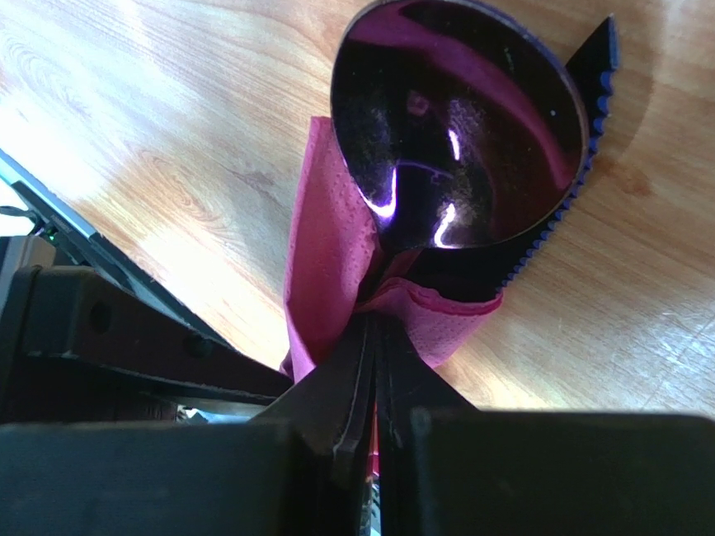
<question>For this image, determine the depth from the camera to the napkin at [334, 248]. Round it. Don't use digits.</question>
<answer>Twelve centimetres</answer>
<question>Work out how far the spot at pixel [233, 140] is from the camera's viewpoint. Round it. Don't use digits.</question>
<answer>Sixteen centimetres</answer>
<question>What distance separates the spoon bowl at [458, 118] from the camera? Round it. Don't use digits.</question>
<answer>Eight centimetres</answer>
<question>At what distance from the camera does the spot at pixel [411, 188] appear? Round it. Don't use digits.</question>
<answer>Nine centimetres</answer>
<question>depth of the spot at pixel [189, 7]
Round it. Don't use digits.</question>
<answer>Thirteen centimetres</answer>
